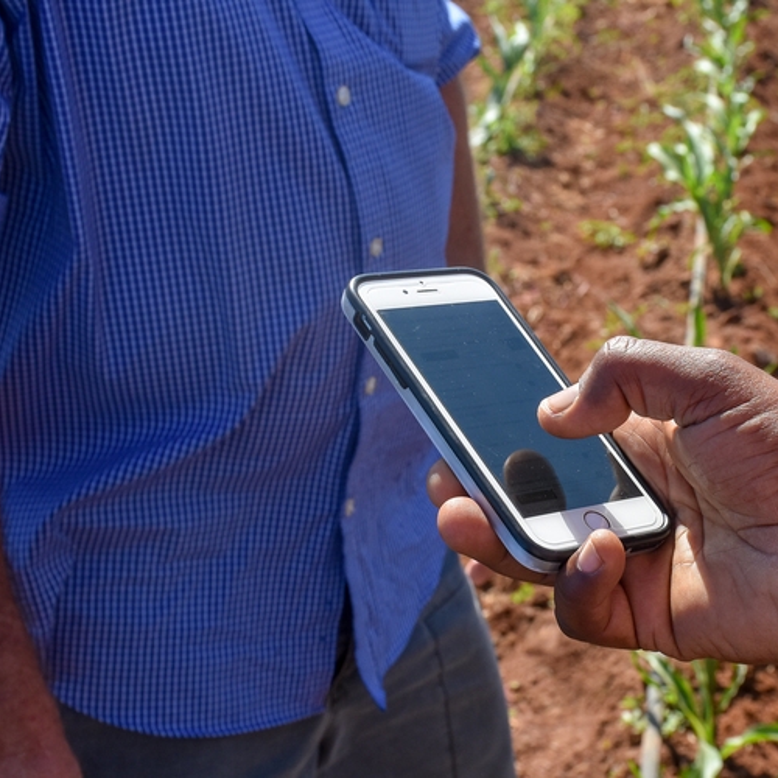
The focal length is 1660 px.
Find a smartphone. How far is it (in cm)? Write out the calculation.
Position in the image: (497, 414)
Edges: (378, 274), (630, 551)
Size in pixels = √((630 − 378)² + (551 − 274)²) = 374 px
Real size ≈ 12.7 cm
Depth = focal length × real size ÷ size in pixels = 1660 × 12.7 ÷ 374 = 56.4 cm
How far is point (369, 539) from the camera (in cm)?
62.8
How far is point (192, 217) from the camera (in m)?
0.568
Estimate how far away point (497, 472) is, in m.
0.545
